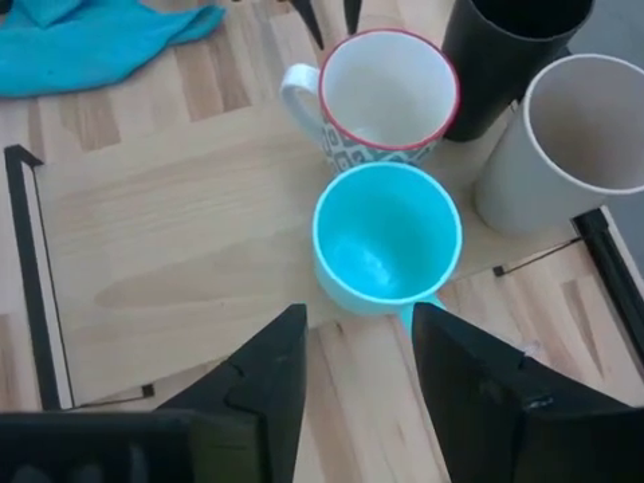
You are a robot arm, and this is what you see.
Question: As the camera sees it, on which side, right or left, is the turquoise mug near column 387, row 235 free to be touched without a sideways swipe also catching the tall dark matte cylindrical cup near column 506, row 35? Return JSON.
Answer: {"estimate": "left"}

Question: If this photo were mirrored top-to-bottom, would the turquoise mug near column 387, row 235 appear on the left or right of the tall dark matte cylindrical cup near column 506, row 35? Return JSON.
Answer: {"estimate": "left"}

